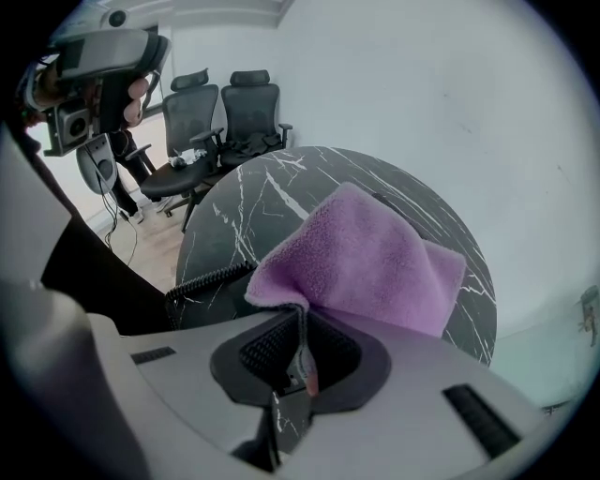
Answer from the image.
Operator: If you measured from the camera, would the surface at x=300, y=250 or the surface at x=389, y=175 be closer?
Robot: the surface at x=300, y=250
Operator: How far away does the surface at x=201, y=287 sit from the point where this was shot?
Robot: 14 cm
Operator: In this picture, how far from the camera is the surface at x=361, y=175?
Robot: 38 cm
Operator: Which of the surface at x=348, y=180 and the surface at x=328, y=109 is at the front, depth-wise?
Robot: the surface at x=348, y=180
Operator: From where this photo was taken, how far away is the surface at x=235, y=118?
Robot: 98 cm
